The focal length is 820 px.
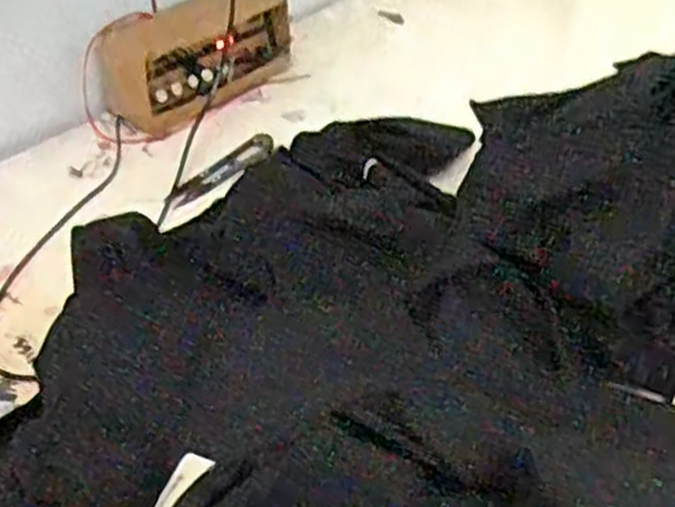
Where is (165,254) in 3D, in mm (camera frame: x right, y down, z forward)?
(-100, 1, 470)

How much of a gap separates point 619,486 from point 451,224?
18.2cm

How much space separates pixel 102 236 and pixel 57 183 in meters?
0.207

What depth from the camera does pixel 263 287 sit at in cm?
46.0

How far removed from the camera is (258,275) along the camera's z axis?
1.526ft

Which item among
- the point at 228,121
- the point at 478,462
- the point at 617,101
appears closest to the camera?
the point at 478,462

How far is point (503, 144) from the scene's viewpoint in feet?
2.010

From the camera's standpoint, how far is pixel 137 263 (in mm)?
460

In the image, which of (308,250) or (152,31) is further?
(152,31)

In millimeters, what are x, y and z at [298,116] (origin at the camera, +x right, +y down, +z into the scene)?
(-36, -125, 754)

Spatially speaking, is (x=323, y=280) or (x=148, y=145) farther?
(x=148, y=145)

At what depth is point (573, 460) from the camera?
447mm

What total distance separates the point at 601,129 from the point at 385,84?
229 mm

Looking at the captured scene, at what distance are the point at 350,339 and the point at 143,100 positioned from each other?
1.231 feet

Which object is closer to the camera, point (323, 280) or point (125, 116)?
point (323, 280)

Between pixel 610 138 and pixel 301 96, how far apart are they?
0.291 meters

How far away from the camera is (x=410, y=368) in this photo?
1.501ft

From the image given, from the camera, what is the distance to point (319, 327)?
0.456 metres

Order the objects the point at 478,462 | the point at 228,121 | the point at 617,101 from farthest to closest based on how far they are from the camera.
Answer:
the point at 228,121, the point at 617,101, the point at 478,462

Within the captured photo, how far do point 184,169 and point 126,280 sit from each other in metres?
0.236

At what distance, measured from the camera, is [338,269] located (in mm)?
481

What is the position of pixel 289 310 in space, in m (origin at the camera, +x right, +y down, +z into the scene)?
(-0.027, 0.032, 0.456)

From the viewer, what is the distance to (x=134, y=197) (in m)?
0.650
